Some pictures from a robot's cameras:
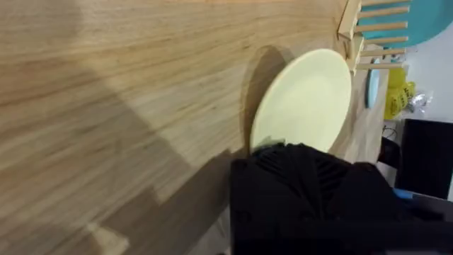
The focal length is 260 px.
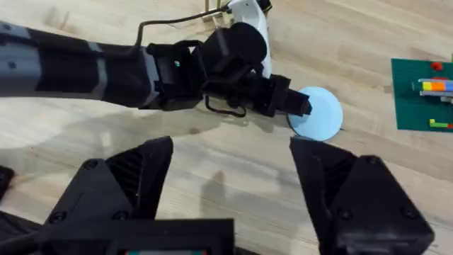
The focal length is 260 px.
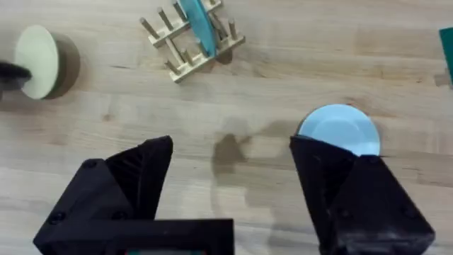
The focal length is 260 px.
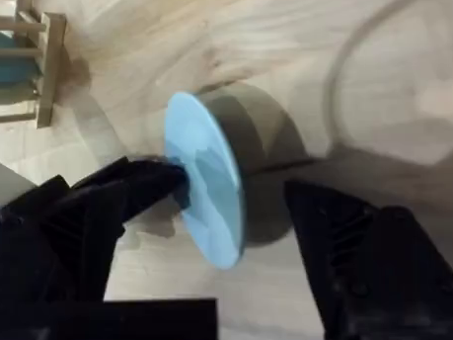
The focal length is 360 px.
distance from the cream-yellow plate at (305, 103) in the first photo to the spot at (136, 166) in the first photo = 5.3 inches.
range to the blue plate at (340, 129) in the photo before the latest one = 14.9 inches.
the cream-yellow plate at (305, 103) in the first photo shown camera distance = 7.7 inches.
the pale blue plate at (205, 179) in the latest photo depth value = 9.3 inches.
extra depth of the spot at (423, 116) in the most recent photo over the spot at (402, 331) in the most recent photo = 2.6 inches.
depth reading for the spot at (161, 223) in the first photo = 5.0 inches.
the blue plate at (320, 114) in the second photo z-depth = 20.9 inches.
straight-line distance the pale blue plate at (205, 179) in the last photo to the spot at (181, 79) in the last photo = 3.0 inches.
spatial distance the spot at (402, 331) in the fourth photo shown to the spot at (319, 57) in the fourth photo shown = 5.5 inches.
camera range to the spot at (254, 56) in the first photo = 7.1 inches.
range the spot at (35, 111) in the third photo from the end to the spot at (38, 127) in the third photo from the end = 1.3 inches.
